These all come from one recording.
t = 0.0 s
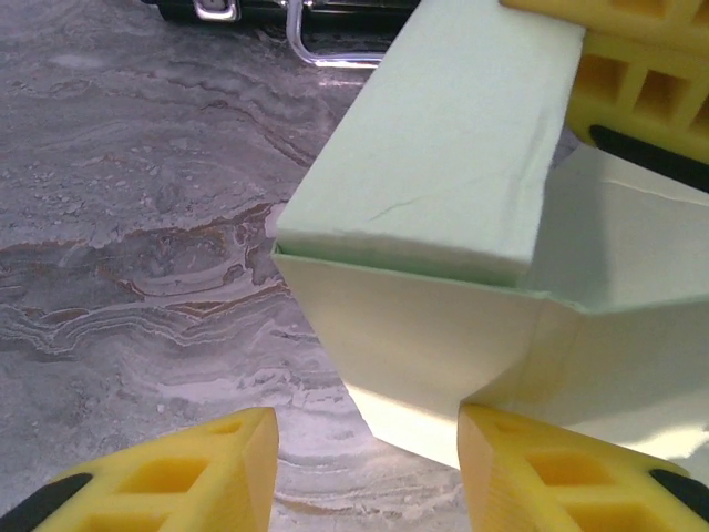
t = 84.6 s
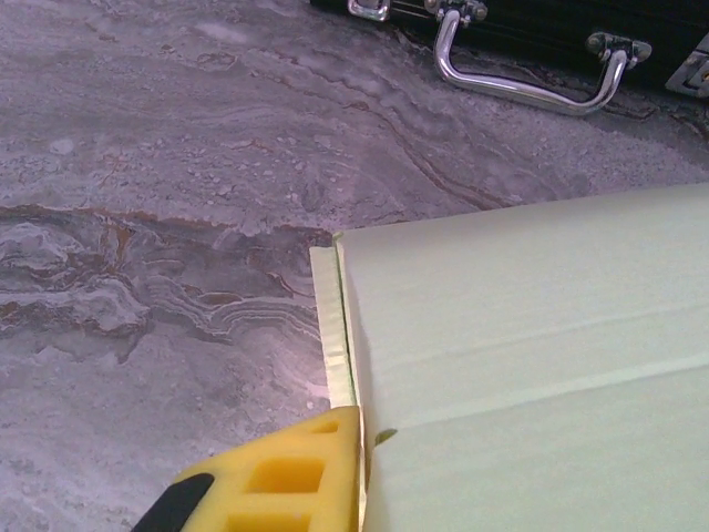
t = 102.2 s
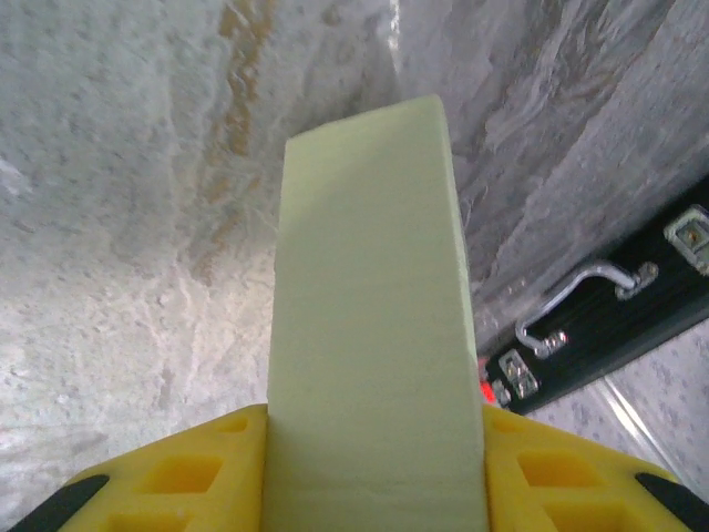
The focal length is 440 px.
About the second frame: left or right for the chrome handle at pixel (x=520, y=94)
That's right.
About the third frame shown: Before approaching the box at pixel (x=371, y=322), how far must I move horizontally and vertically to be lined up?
That's 1 millimeter to the right and 28 millimeters up.
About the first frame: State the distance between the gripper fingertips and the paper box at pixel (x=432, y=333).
About 35 millimeters straight-line.
